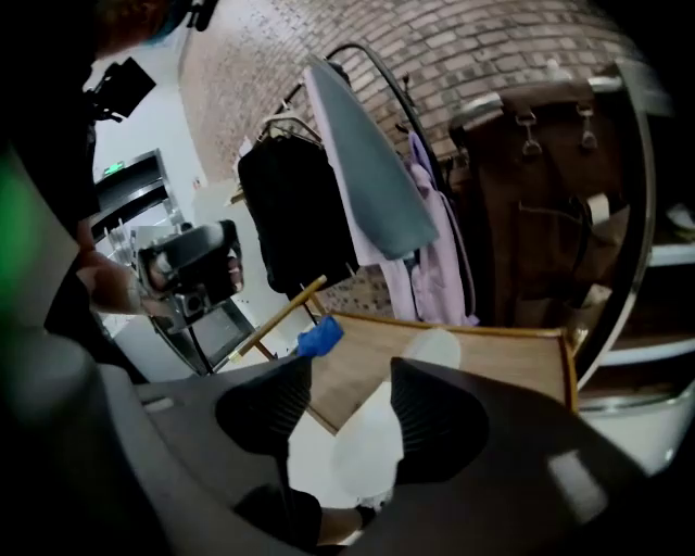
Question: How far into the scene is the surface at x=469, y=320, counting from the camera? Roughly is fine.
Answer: about 384 millimeters

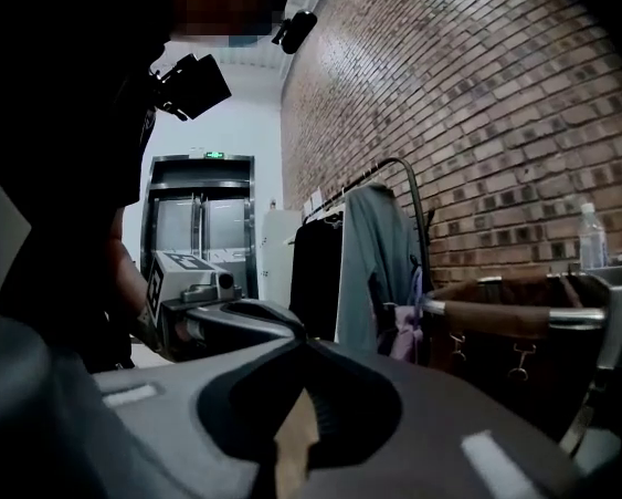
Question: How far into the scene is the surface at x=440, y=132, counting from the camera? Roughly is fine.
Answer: about 530 millimeters

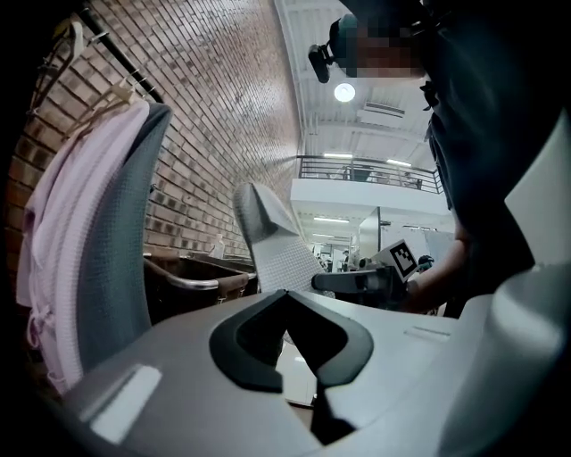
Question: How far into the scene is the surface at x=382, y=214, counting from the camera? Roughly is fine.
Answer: about 3113 millimeters

